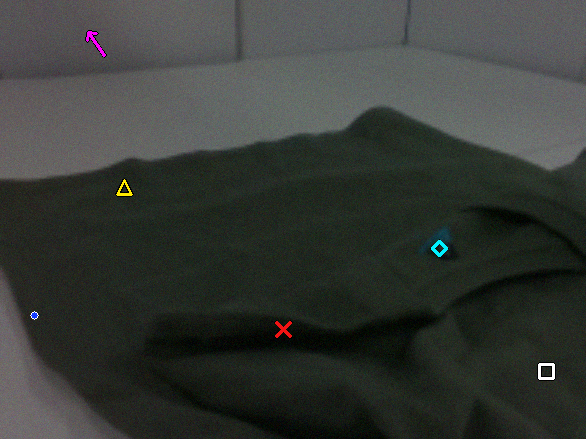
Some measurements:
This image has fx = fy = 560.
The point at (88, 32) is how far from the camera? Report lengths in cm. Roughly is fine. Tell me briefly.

88 cm or so.

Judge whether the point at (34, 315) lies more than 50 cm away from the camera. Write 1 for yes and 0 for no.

0

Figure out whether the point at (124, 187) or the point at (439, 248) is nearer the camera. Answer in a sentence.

The point at (439, 248) sits closer.

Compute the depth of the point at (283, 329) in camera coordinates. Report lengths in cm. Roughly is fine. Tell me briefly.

Looks like 31 cm.

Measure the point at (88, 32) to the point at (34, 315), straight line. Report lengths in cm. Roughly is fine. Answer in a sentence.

That's roughly 69 cm.

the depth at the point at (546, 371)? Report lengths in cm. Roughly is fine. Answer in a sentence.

The camera is 29 cm from the point at (546, 371).

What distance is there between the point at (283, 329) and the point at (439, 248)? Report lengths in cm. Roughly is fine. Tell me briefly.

About 14 cm.

